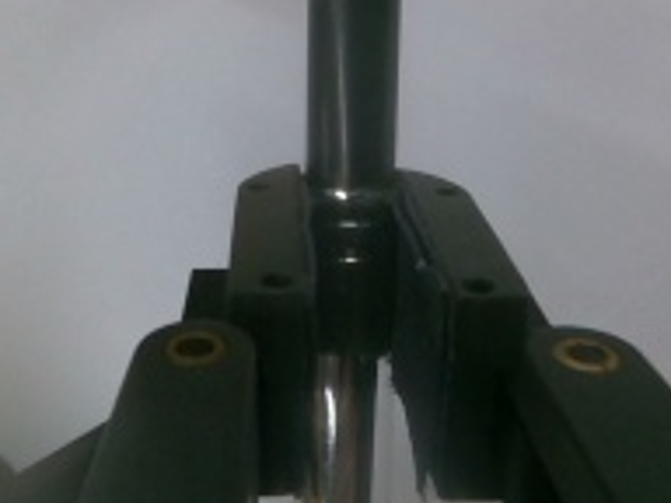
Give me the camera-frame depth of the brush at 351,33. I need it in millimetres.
80
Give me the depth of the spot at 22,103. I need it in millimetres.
235
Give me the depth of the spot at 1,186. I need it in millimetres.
225
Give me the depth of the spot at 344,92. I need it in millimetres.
82
